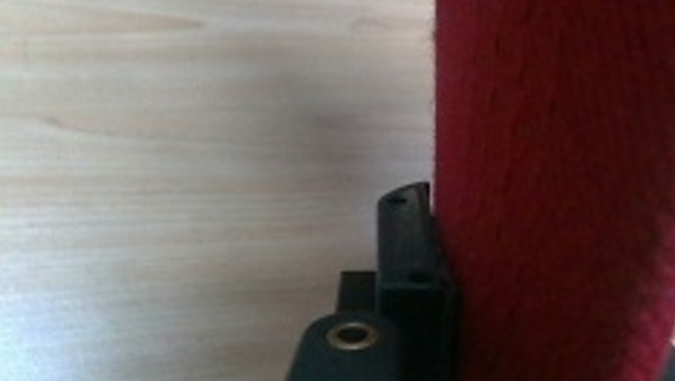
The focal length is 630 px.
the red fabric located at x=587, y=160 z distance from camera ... 5 centimetres.
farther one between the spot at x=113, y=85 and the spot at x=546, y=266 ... The spot at x=113, y=85.
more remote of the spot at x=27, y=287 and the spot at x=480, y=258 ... The spot at x=27, y=287.
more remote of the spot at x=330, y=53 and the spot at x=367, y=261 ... The spot at x=330, y=53.
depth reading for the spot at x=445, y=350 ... 8 centimetres.
